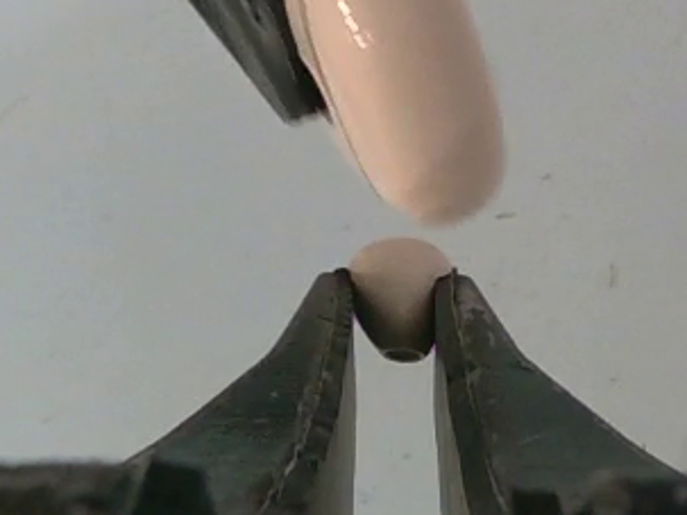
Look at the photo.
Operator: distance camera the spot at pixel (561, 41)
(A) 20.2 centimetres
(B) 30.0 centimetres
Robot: (B) 30.0 centimetres
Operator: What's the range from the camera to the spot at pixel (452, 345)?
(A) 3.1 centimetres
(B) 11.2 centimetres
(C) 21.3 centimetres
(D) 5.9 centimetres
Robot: (B) 11.2 centimetres
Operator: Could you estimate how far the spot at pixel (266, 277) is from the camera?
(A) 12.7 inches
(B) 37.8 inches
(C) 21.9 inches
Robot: (A) 12.7 inches
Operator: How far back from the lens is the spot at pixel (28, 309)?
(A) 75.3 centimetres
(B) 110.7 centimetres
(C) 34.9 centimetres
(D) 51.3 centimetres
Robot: (C) 34.9 centimetres
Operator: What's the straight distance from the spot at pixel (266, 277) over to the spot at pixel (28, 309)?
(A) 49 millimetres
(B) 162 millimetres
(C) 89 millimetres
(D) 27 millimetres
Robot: (C) 89 millimetres
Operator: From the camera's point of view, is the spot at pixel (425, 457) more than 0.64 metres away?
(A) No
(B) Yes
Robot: (A) No
